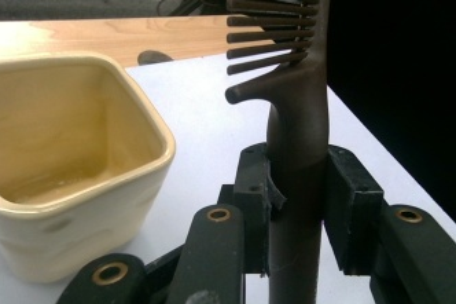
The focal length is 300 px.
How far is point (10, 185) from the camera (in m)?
0.196
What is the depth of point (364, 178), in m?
0.082
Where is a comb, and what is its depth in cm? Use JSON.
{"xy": [289, 154], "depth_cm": 9.1}
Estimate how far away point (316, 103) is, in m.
0.088
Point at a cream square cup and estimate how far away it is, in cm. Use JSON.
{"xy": [74, 140], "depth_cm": 20.1}
